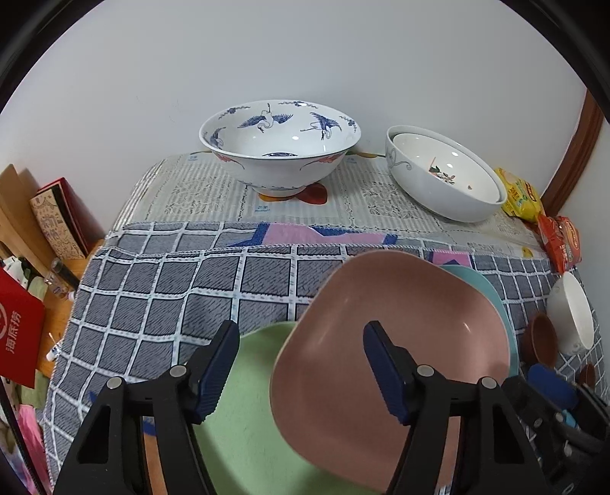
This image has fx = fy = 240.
### Give me the range from the camera to the spot at 135,304. (Unit: m) Return JSON.
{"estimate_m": 0.169}

### how far away is the spot at 192,95 from the camera in this shot
(Unit: m) Return JSON.
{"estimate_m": 0.253}

### Give the depth of the spot at 199,227 relative to the camera. (Unit: m) Return JSON.
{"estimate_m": 0.226}

### What's the camera's distance to the spot at 305,358? (Unit: m) Return JSON.
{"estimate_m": 0.128}

### Tell me if the spot at 291,215 is farther away than the spot at 316,449. Return JSON.
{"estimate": true}

### What's the distance from my viewpoint to the spot at 445,232? (Unit: m) Return JSON.
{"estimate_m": 0.248}

